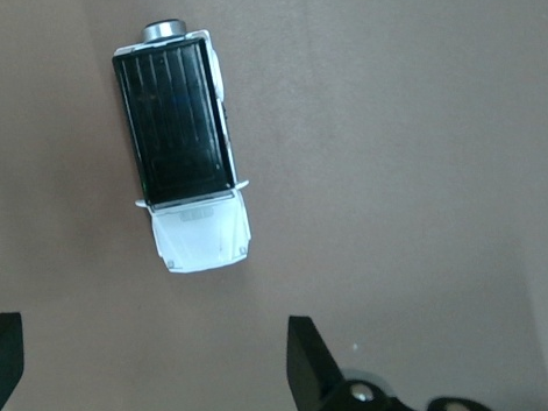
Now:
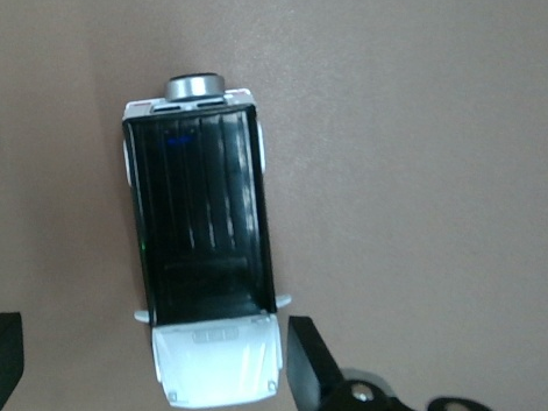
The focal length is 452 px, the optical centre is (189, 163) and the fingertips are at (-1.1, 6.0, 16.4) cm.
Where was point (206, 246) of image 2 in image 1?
[179, 143]
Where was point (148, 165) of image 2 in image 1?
[131, 89]
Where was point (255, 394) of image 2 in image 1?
[231, 257]
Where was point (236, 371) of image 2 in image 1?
[215, 240]
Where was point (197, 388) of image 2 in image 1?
[188, 256]
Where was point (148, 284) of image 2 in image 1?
[142, 177]
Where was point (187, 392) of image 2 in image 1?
[181, 260]
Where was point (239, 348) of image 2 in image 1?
[214, 222]
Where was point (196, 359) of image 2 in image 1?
[184, 232]
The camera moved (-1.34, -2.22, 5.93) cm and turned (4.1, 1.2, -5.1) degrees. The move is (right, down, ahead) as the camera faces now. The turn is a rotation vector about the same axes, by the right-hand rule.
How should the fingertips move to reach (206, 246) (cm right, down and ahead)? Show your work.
Same point in image 1: (179, 143)
Lens distortion: small
Without the rotation = (179, 143) rotated by (-4.1, -1.2, 5.1) degrees = (170, 174)
Shift in y = 174 - 246 = -72 px
Pixels from centre = 174 - 163 = 11 px
Depth = (focal length * move down - pixels from centre * move ahead) / shift = (452 * (-2.22) - 11 * 5.93) / (-72) = (-1003.44 - 65.23) / (-72) = -1068.67 / (-72) = 14.8 cm
Right of the camera = (x - centre x) * depth / focal length = (206 - 189) * 14.8 / 452 = 0.6 cm
Down from the camera = (y - centre y) * depth / focal length = (246 - 163) * 14.8 / 452 = 2.7 cm
Offset = (right, down, depth) - fingertips = (0.6, 2.7, 14.8) - (-1.1, 6.0, 16.4) = (1.7, -3.3, -1.6) cm
Is that point where the fingertips would close? no
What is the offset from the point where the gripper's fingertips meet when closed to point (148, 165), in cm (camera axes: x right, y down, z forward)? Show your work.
Same point in image 1: (131, 89)
Lens distortion: small
Without the rotation = (131, 89) rotated by (-4.1, -1.2, 5.1) degrees = (127, 116)
Shift in y = 116 - 165 = -49 px
Pixels from centre = 116 - 163 = -47 px
Depth = (focal length * move down - pixels from centre * move ahead) / shift = (452 * (-2.22) - (-47) * 5.93) / (-49) = (-1003.44 - (-278.71)) / (-49) = -724.73 / (-49) = 14.8 cm
Right of the camera = (x - centre x) * depth / focal length = (148 - 189) * 14.8 / 452 = -1.3 cm
Down from the camera = (y - centre y) * depth / focal length = (165 - 163) * 14.8 / 452 = 0.1 cm
Offset = (right, down, depth) - fingertips = (-1.3, 0.1, 14.8) - (-1.1, 6.0, 16.4) = (-0.2, -5.9, -1.6) cm
Is that point where the fingertips would close? no
